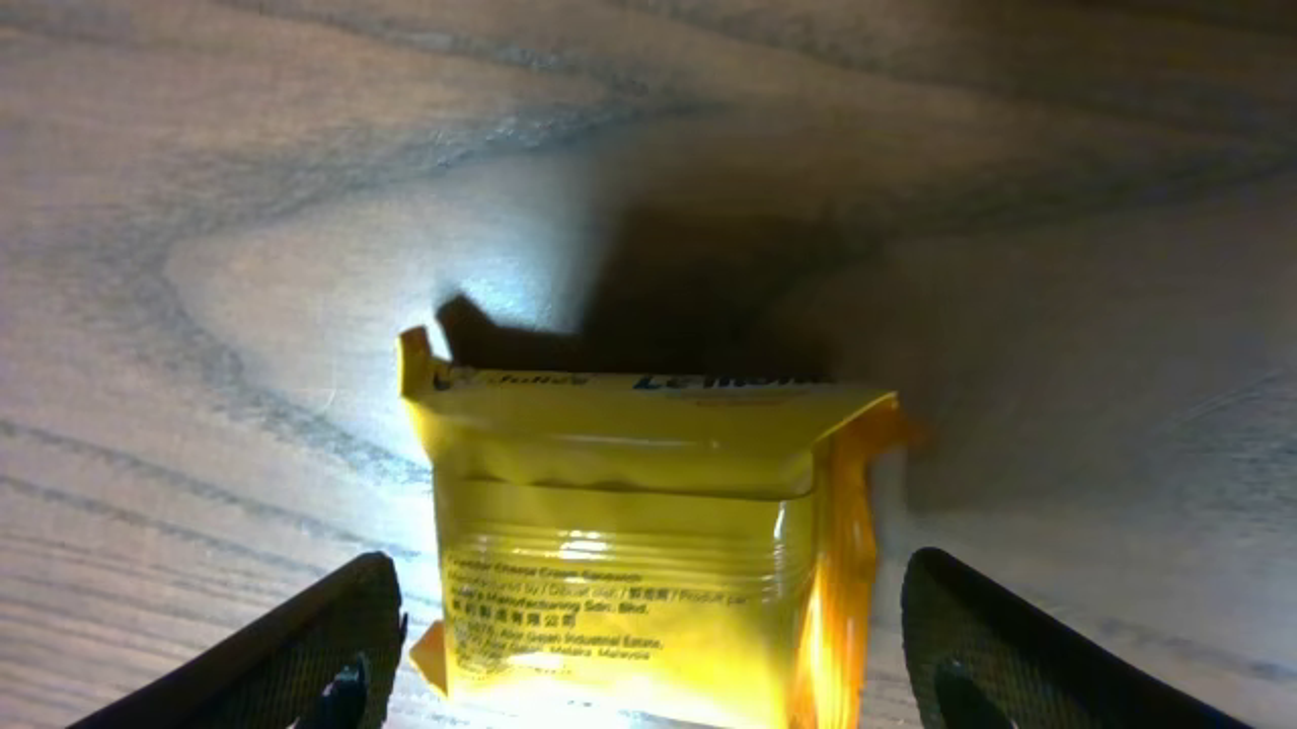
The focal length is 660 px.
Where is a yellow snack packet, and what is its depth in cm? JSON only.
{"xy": [639, 529], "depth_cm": 8.7}
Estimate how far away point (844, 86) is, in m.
0.092
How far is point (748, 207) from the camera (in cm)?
9.9
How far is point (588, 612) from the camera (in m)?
0.090
